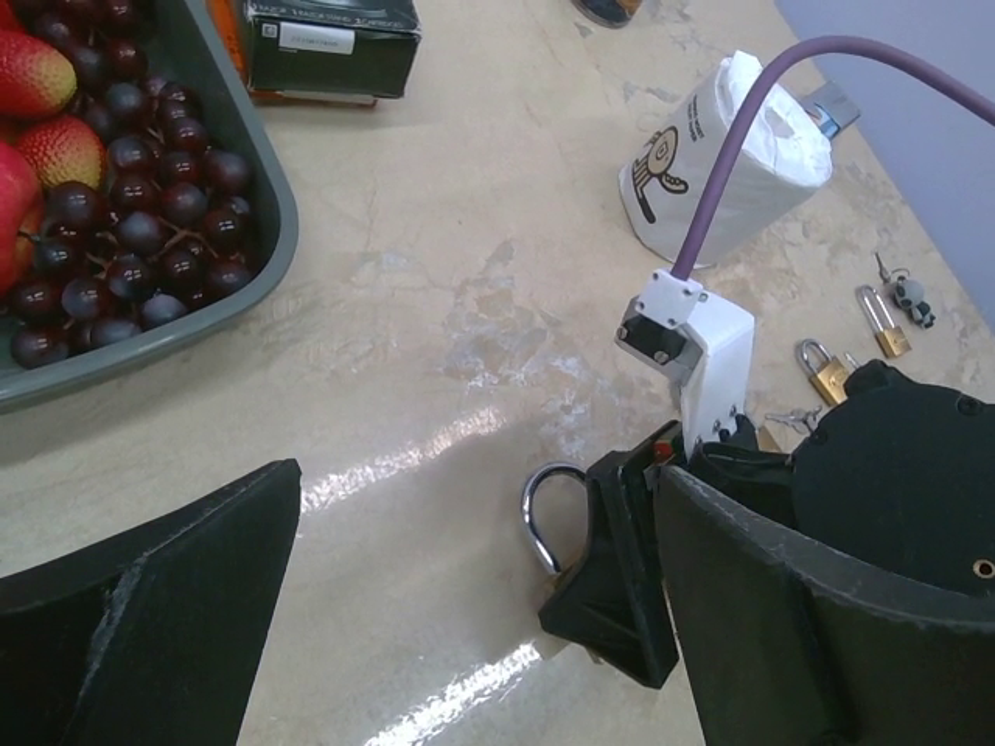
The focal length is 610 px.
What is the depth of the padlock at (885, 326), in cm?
59.5
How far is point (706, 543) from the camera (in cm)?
10.9
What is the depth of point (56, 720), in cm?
6.8
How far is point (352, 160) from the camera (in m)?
0.40
